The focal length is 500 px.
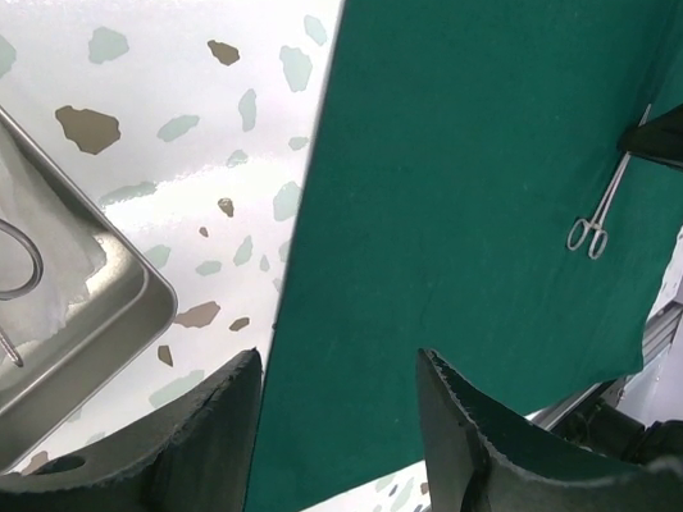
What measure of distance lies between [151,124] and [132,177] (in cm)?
2.0

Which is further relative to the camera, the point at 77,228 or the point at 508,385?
the point at 508,385

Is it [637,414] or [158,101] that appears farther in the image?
[637,414]

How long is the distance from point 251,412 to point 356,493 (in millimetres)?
264

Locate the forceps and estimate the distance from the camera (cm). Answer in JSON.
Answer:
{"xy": [596, 218], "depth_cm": 44.3}

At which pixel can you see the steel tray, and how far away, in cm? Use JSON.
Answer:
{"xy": [141, 310], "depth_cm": 19.6}

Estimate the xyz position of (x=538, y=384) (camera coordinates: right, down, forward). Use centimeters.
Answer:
(20.3, 13.2, 49.8)

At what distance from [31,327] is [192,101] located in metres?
0.095

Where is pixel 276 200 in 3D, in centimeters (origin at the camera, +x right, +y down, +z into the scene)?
(-2.9, -2.5, 22.7)

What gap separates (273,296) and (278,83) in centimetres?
9.8

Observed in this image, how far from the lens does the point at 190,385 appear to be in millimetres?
233

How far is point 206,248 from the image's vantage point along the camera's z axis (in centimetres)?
21.4

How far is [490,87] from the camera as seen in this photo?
0.948ft

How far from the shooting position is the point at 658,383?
0.833 metres

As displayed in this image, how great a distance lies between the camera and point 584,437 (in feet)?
1.973

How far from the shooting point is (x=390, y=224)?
27.7cm

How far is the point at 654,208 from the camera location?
20.78 inches

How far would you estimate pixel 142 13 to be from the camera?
0.556ft

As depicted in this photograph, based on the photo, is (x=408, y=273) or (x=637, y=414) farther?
(x=637, y=414)
